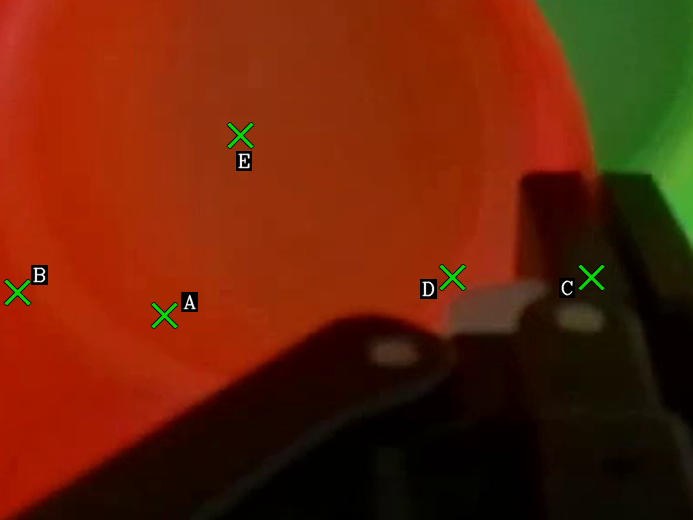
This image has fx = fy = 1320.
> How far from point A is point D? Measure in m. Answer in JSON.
{"result_m": 0.05}
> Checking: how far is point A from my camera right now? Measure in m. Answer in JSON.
{"result_m": 0.22}
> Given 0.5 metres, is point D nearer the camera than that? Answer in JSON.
{"result": true}
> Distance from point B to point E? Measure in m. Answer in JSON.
{"result_m": 0.04}
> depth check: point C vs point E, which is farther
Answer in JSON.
{"result": "point E"}
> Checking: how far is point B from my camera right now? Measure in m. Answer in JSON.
{"result_m": 0.22}
